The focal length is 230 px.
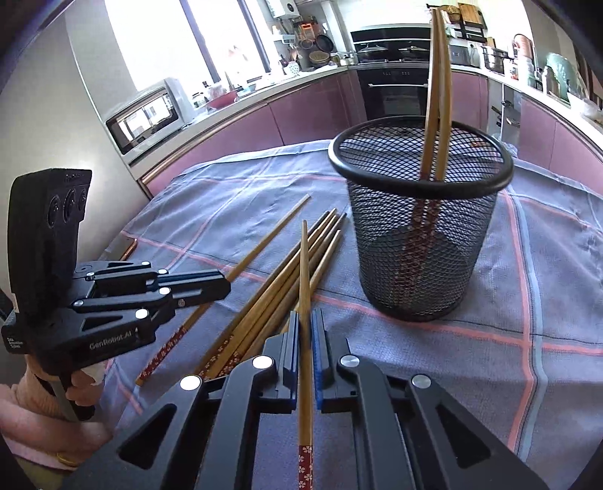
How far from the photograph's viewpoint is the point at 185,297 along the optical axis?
0.134 meters

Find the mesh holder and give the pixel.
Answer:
(420, 241)

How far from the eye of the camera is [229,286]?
162 millimetres

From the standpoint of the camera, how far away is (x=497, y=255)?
135 millimetres

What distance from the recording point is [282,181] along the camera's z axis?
0.951 ft

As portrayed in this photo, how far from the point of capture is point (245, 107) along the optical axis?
82.9cm

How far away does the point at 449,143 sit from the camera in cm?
9.8

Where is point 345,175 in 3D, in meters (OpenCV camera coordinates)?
(0.016, -0.034, 0.086)

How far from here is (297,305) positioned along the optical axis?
15.9 cm

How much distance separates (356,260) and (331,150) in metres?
0.098

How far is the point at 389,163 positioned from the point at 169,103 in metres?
0.974

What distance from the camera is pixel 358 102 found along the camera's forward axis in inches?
74.28

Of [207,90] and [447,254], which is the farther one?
[207,90]

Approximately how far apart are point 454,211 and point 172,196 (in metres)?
0.435

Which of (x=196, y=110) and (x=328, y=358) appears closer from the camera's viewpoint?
(x=328, y=358)

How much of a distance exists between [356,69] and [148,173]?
6.984ft

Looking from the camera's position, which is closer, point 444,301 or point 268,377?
point 268,377

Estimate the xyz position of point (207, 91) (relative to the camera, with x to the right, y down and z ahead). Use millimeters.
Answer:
(-627, -1111, 1116)
